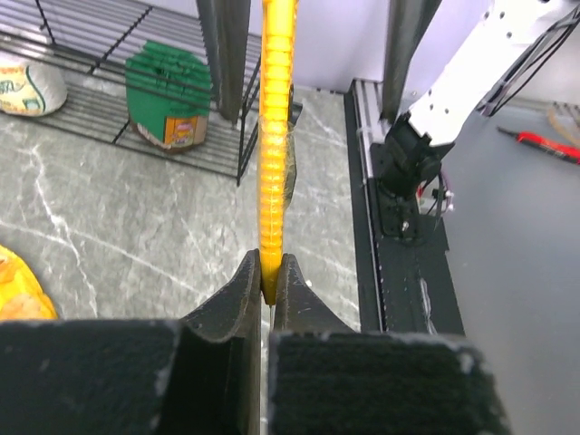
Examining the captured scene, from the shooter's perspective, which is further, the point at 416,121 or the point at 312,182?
the point at 312,182

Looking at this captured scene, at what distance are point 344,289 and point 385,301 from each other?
0.060 metres

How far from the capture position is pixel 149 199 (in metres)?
0.531

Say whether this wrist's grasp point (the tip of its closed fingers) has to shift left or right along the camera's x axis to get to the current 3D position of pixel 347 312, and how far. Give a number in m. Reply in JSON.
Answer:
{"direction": "right", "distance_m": 0.087}

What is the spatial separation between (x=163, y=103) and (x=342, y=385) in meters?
0.520

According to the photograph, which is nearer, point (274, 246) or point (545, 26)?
point (274, 246)

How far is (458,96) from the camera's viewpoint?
432mm

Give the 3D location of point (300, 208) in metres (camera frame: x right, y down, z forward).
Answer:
(0.018, -0.017, 0.567)

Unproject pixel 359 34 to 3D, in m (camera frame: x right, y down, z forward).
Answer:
(0.135, -0.355, 0.676)

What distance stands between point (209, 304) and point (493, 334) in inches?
21.16

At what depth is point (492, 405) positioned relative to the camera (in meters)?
0.030

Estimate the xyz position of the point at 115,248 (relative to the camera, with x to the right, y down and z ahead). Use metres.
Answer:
(-0.236, 0.040, 0.482)

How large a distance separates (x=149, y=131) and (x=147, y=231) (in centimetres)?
15.4

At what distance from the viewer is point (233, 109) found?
5.46 inches

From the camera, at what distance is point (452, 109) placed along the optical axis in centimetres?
44.6

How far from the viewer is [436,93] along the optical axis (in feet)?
1.482

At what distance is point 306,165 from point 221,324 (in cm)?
55.6

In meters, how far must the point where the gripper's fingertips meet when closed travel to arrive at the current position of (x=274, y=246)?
0.025

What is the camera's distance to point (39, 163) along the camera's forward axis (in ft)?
1.747

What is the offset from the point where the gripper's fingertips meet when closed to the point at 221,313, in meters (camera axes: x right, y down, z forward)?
(-0.010, 0.005, -0.065)

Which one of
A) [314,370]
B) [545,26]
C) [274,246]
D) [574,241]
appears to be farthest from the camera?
[574,241]

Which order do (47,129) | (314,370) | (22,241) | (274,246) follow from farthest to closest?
1. (47,129)
2. (22,241)
3. (274,246)
4. (314,370)

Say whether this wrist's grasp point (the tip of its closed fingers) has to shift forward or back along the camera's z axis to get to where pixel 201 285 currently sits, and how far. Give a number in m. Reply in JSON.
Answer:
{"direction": "forward", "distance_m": 0.325}

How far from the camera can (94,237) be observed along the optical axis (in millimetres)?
485

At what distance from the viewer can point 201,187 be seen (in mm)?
558

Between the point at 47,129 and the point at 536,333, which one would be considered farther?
the point at 47,129

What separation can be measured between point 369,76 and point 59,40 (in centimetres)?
61.6
